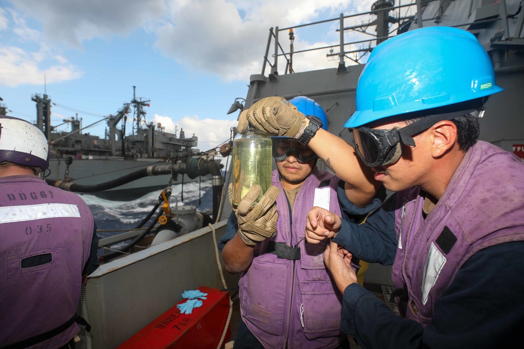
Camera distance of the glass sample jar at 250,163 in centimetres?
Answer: 78.6 cm.
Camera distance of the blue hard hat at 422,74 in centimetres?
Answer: 61.9 cm.
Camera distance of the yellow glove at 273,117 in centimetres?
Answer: 72.1 cm.
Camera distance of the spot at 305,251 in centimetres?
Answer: 86.6 cm.
